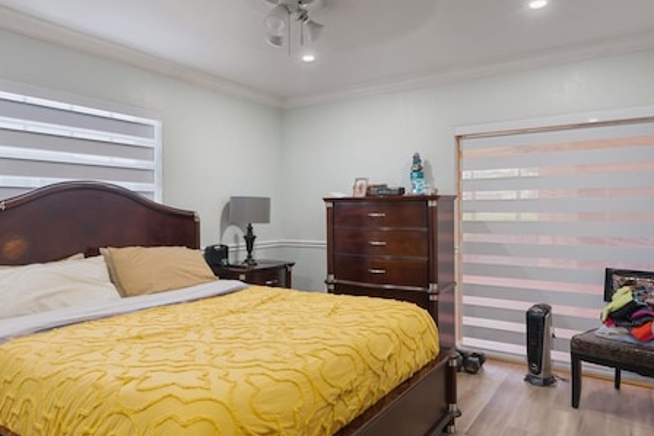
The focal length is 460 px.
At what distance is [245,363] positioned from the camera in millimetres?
1681

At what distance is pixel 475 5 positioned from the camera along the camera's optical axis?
2920mm

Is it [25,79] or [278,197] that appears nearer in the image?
[25,79]

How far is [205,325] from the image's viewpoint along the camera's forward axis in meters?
2.28

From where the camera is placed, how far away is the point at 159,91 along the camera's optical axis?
379 cm

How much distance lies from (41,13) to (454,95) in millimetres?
3376

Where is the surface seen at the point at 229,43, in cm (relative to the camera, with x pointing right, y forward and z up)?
(-74, 337, 132)

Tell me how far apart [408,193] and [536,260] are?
1226 millimetres

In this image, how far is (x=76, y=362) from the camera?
166cm

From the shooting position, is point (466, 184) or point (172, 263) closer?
point (172, 263)

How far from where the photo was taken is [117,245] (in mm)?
3298

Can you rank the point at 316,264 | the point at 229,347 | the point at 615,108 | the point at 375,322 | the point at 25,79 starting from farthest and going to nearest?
the point at 316,264
the point at 615,108
the point at 25,79
the point at 375,322
the point at 229,347

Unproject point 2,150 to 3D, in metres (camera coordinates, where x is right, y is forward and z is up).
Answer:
(-2.10, 2.77, 0.43)

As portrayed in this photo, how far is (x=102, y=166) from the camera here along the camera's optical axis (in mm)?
3378

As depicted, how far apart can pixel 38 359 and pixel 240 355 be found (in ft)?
2.61

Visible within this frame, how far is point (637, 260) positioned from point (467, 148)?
5.11 ft

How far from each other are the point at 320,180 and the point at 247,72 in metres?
1.45

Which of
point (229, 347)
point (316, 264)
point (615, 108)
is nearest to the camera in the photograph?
point (229, 347)

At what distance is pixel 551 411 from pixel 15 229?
12.0 feet

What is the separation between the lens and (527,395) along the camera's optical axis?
11.3 ft

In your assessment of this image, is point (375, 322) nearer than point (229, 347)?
No

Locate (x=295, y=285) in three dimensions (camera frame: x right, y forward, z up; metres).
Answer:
(-0.37, 5.19, -0.75)

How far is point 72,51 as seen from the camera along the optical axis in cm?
313
